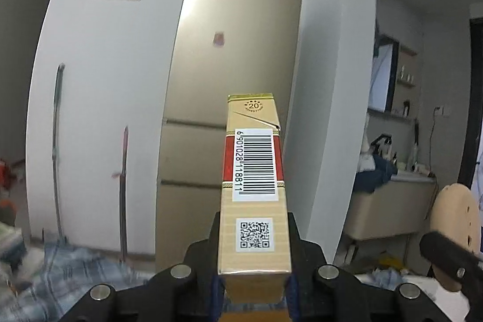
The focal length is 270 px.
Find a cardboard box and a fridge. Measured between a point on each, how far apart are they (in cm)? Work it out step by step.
Cardboard box: pixel (255, 245), depth ≈ 8.0 cm
Fridge: pixel (240, 13), depth ≈ 102.7 cm
Difference in the image plane ≈ 60.3 cm
Depth difference = 102.7 - 8.0 = 94.7 cm
Distance = √(difference in the image plane² + depth difference²) = √(60.3² + 94.7²) = 112.3 cm
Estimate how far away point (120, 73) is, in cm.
136.8
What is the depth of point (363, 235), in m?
1.503
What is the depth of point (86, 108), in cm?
133.8
